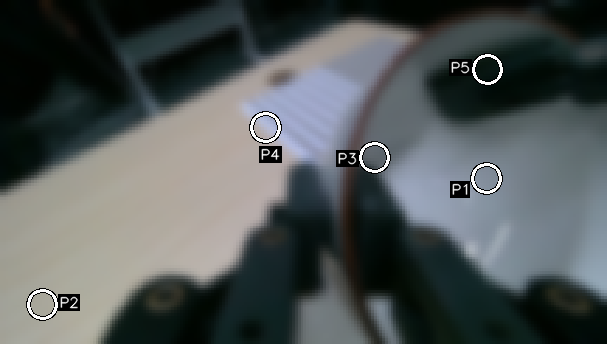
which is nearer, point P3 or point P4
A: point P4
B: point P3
B
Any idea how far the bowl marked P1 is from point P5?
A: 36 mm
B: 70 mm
B
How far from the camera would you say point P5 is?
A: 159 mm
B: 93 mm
B
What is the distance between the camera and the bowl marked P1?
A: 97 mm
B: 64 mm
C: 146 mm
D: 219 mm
C
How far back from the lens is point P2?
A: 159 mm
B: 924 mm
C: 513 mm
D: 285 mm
D
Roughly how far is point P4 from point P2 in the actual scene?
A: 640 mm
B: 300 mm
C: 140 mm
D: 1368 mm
B
